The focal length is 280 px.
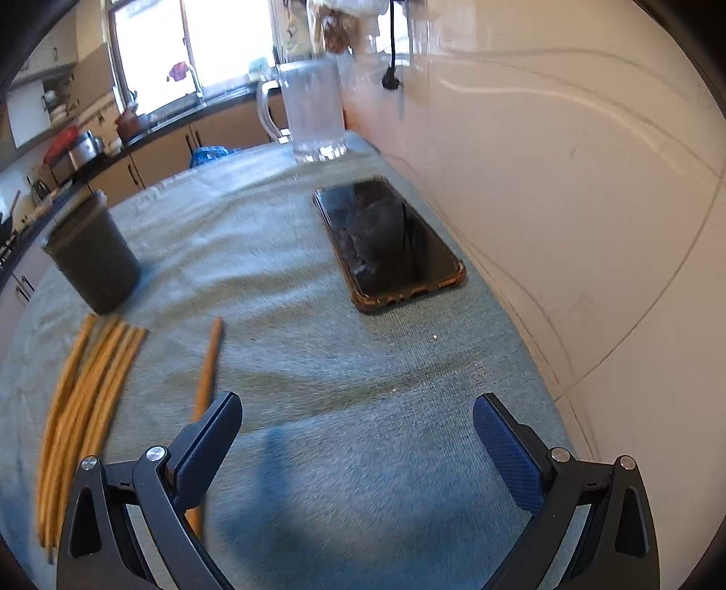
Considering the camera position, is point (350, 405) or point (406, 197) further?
point (406, 197)

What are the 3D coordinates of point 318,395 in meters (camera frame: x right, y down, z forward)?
(-0.021, 0.044, 0.143)

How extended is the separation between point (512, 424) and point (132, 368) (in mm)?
236

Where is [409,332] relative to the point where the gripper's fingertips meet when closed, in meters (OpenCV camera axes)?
(0.030, -0.025, 0.034)

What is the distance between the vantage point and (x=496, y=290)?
1.236ft

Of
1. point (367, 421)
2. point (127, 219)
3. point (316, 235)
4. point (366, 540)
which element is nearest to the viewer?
point (366, 540)

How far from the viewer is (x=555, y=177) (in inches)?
8.00

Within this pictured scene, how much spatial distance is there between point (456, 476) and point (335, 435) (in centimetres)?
6.3

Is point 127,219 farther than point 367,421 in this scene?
Yes

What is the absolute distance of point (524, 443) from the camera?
2.74 inches

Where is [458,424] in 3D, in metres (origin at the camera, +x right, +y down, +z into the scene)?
(0.051, 0.056, 0.126)

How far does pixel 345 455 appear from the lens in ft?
0.399

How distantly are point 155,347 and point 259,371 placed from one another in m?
0.096

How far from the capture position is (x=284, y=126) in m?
1.088

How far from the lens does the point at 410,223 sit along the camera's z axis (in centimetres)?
21.5

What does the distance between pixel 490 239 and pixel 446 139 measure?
182 millimetres

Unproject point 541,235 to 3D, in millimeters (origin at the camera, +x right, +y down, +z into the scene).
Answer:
(205, -88, 255)

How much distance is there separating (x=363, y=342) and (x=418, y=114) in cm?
48.5

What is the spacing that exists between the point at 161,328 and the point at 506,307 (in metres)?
0.413

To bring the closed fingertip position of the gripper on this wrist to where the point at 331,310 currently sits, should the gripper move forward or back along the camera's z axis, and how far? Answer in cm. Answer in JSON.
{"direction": "forward", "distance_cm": 4.9}

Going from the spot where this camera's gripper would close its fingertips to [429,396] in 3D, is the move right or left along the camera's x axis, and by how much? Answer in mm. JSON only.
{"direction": "right", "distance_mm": 36}

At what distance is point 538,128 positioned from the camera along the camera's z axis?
0.194 meters

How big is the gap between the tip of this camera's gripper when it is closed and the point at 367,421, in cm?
1.8

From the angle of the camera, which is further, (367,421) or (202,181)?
(202,181)

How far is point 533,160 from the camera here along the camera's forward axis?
22.4cm

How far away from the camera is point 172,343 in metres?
0.169

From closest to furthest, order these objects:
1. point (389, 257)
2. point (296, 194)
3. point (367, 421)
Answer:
point (367, 421) < point (389, 257) < point (296, 194)
